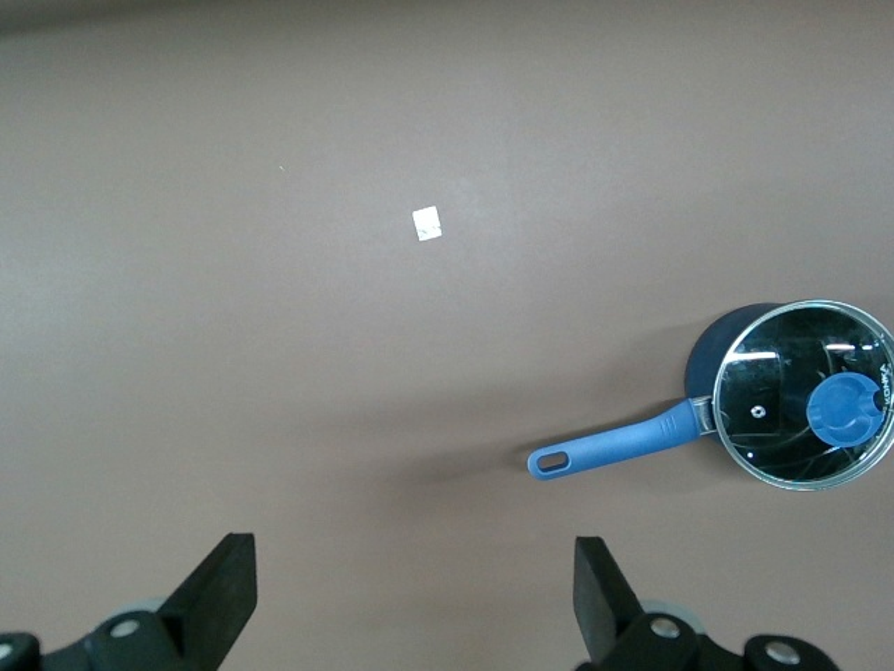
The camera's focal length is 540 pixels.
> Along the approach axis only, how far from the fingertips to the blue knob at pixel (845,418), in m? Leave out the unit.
0.268
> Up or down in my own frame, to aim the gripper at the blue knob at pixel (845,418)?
down
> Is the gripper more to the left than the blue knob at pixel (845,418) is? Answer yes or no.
Yes.
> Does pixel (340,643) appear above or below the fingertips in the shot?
Below.
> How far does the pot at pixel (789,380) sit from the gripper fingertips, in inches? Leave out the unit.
17.2
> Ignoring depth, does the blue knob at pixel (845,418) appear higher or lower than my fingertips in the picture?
Higher.
